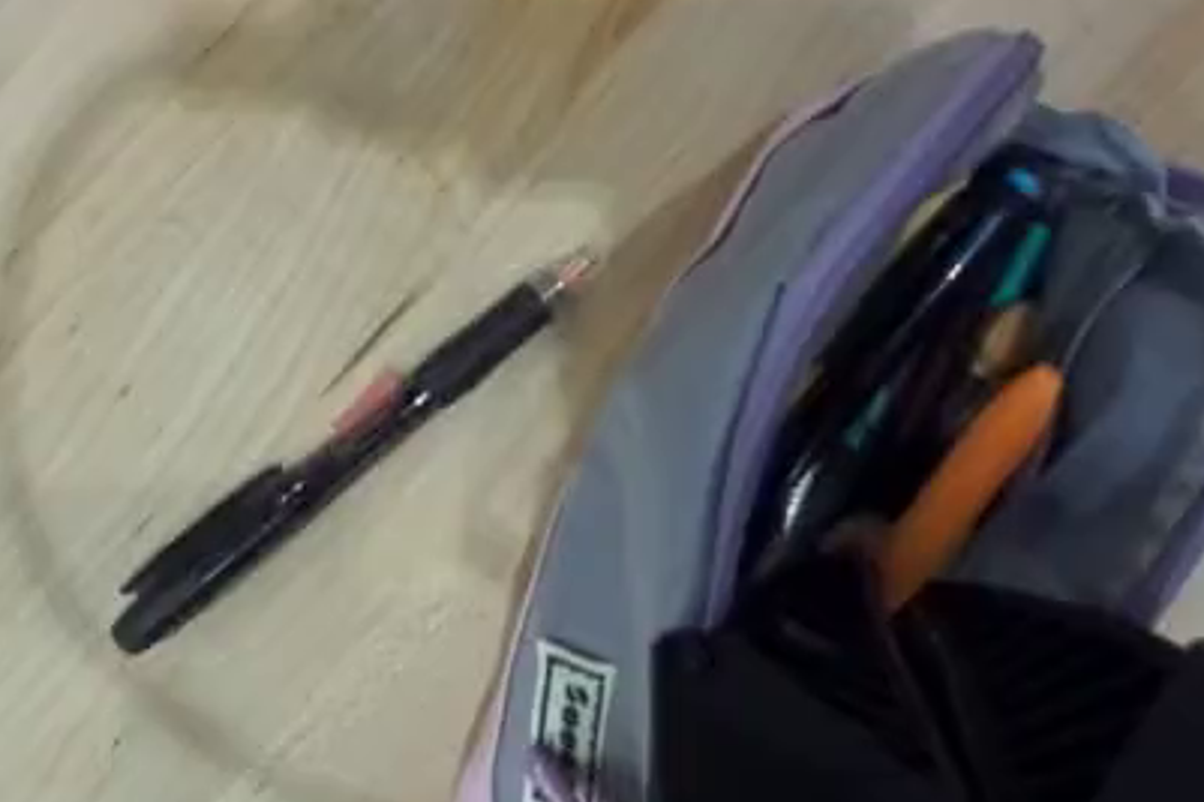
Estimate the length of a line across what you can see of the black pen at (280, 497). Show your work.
True size ~ 14.2 cm
Edge pixels: (111, 636), (583, 250)
Apparent size = sqrt((583 - 111)**2 + (636 - 250)**2) = 610 px
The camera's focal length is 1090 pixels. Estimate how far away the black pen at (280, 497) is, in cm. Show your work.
Depth = focal length * true size / apparent size = 1090 * 14.2 / 610 = 25.4 cm
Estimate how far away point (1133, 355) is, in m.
0.206
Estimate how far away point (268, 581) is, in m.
0.265
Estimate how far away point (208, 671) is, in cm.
26.7
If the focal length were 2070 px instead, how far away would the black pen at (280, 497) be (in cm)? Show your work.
Depth = focal length * true size / apparent size = 2070 * 14.2 / 610 = 48.2 cm
